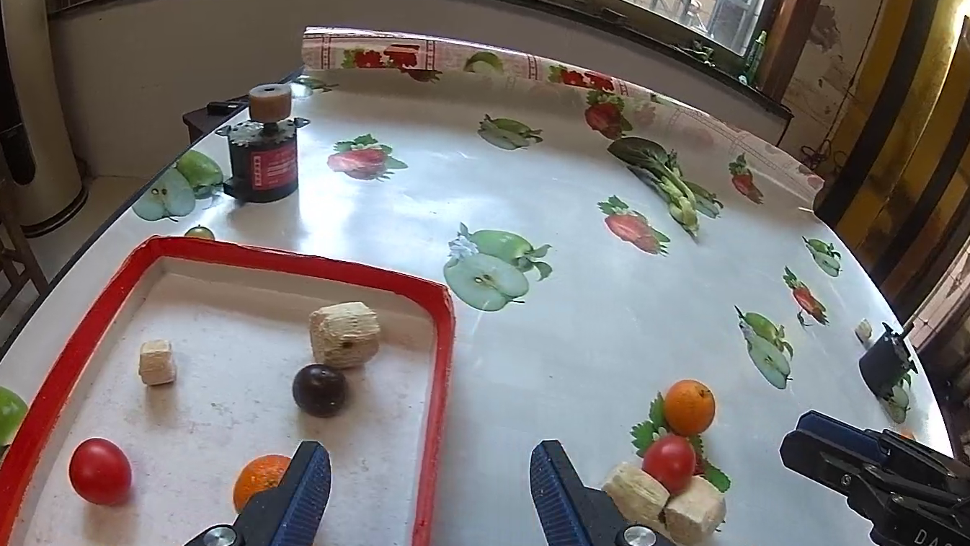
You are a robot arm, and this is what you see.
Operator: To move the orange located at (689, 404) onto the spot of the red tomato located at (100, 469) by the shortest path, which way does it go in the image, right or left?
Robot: left
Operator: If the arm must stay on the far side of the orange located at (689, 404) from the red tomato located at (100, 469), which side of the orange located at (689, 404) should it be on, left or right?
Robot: right
